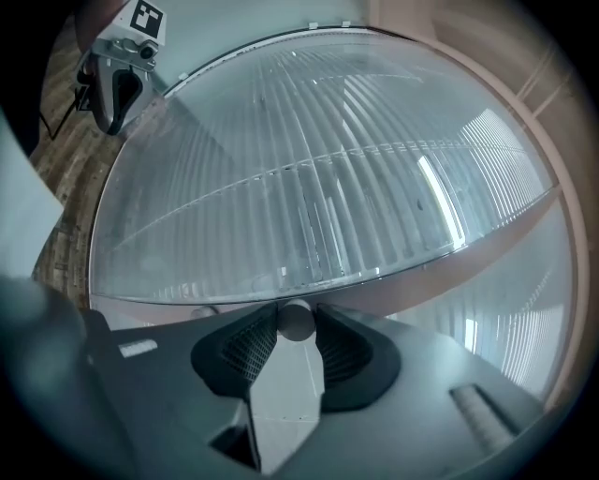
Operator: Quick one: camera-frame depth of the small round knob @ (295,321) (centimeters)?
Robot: Roughly 10.1 cm
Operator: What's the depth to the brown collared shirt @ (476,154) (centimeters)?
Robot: There isn't a brown collared shirt in this view.
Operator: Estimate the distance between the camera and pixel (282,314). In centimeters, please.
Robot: Roughly 10.2 cm
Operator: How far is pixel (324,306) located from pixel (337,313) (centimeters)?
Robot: Roughly 1.7 cm
